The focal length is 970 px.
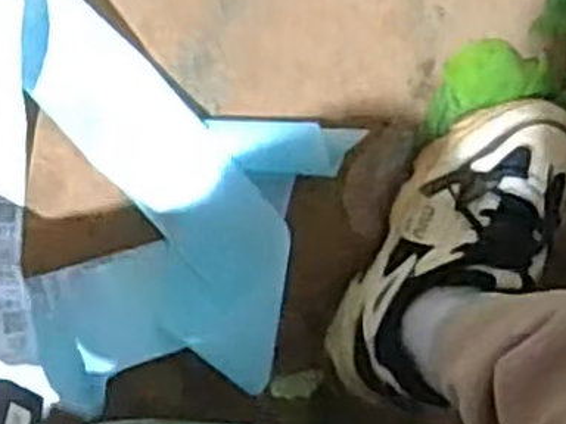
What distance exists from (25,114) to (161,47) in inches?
3.99

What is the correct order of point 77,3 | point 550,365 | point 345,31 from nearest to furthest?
point 550,365
point 77,3
point 345,31

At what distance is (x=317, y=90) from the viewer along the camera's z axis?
2.216ft

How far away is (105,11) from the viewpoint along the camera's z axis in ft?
2.11

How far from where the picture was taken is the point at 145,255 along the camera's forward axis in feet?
2.17

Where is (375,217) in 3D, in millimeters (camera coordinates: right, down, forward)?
(64, 4, 683)

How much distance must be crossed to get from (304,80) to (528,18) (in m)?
0.16

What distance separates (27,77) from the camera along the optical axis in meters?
0.62

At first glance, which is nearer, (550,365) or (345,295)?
(550,365)

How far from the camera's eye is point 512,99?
0.68 m

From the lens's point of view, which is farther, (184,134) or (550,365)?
(184,134)

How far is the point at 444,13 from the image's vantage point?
68.5cm

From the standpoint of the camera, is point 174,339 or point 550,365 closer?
point 550,365

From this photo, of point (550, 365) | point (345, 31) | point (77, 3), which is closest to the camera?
point (550, 365)

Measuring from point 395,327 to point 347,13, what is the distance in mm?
220

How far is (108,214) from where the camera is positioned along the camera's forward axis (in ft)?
2.21

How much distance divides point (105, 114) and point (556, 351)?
0.35 m

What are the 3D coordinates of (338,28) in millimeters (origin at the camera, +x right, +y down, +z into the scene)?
(38, -127, 674)

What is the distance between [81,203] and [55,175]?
2.7cm

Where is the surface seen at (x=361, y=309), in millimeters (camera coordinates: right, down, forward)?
(52, 65, 642)

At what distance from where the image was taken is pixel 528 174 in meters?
0.64

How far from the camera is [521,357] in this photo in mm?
433

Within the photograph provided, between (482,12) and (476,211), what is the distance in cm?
15.2
